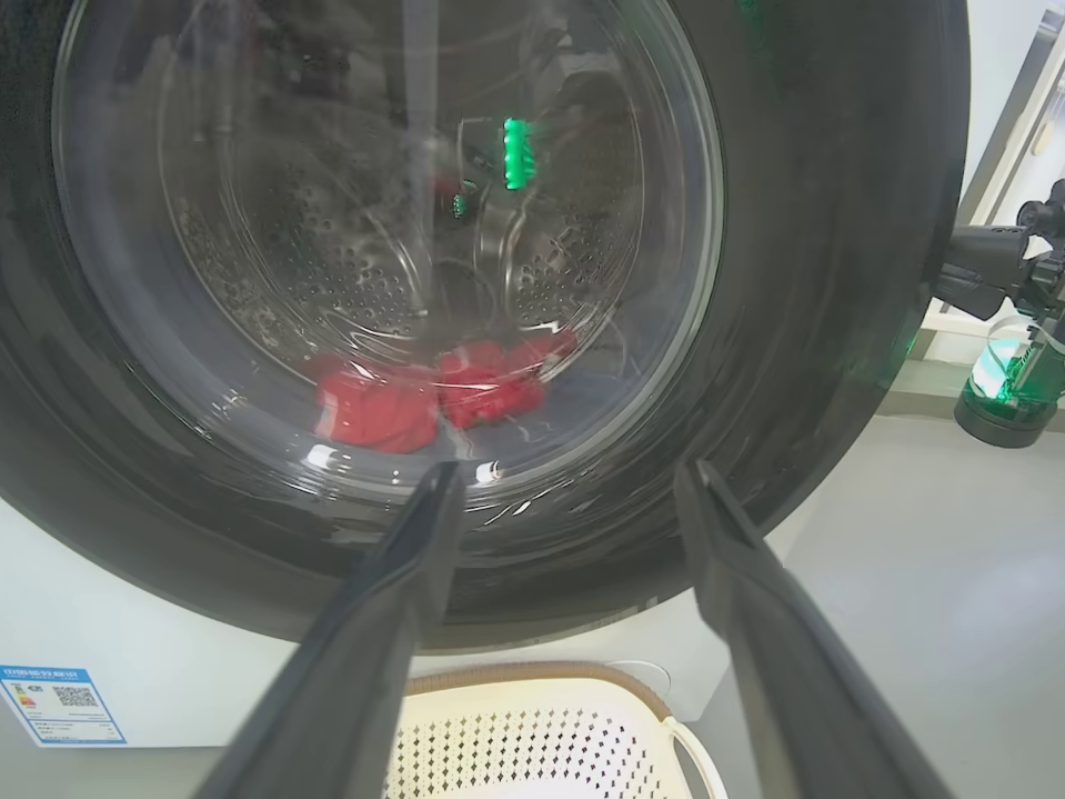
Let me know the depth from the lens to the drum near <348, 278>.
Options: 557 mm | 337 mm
337 mm
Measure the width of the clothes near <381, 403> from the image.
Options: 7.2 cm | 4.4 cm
7.2 cm
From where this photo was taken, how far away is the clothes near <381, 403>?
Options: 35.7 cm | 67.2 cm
35.7 cm
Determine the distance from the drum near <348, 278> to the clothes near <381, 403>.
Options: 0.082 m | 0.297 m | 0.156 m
0.082 m
